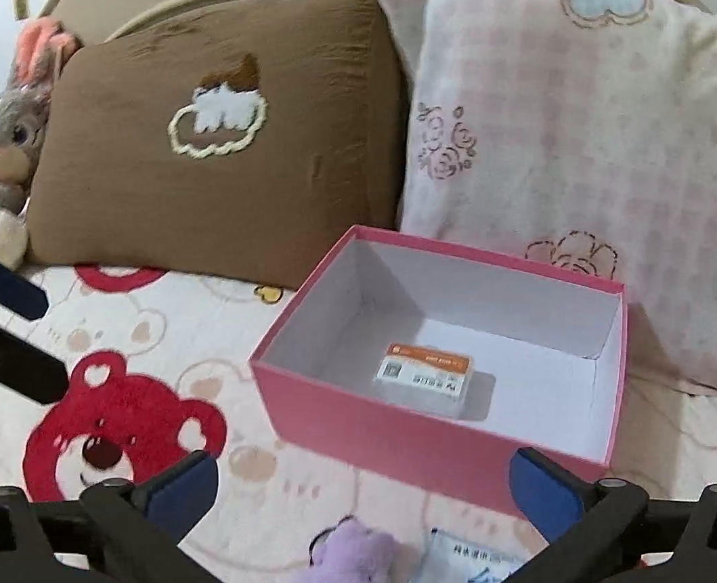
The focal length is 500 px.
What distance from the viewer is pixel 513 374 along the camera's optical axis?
49.1 centimetres

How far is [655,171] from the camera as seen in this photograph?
0.382m

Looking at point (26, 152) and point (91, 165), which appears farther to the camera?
point (26, 152)

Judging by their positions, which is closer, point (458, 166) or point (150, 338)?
point (458, 166)

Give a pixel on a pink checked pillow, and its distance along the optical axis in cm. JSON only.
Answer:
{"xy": [637, 198], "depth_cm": 40.1}

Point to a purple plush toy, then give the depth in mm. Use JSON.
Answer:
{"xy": [346, 556], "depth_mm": 333}

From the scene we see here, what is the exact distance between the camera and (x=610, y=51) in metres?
0.356

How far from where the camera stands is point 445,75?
0.436 m

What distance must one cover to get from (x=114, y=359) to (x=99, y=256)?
0.214 m

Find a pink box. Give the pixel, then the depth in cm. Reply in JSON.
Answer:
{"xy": [420, 448], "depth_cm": 36.2}

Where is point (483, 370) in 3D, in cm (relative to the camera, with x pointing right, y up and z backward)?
(12.7, -7.9, -49.6)

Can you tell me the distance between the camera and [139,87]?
1.993 ft

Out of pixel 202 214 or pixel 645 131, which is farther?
pixel 202 214

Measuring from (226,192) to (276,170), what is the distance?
7.5cm

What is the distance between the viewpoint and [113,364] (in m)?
0.547

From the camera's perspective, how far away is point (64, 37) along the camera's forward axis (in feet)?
2.409

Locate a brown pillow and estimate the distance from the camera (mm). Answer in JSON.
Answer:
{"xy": [224, 143], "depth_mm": 548}

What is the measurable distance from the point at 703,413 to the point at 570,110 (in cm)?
32.7

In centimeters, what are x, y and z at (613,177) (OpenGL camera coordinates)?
(22.8, 10.7, -40.6)

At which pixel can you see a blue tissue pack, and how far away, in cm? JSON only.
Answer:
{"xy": [468, 560], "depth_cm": 33.7}

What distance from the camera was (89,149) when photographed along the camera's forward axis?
2.104ft

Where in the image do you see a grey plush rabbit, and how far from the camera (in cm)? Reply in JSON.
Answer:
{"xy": [1, 143], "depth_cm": 68.5}
